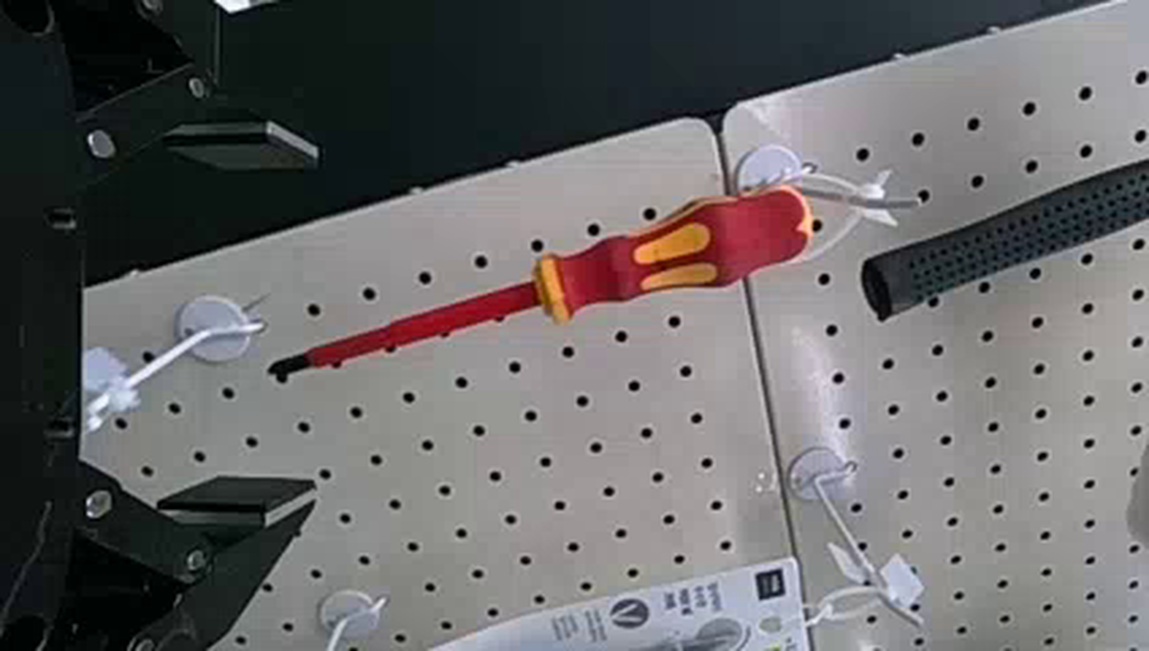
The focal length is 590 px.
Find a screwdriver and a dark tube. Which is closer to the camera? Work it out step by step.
Screwdriver: at (678, 253), depth ≈ 20.2 cm
Dark tube: at (1017, 237), depth ≈ 22.4 cm
Comparison: 20.2 < 22.4
Closer to the camera: screwdriver
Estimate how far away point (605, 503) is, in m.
0.338
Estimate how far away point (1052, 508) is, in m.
0.363
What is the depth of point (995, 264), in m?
0.227
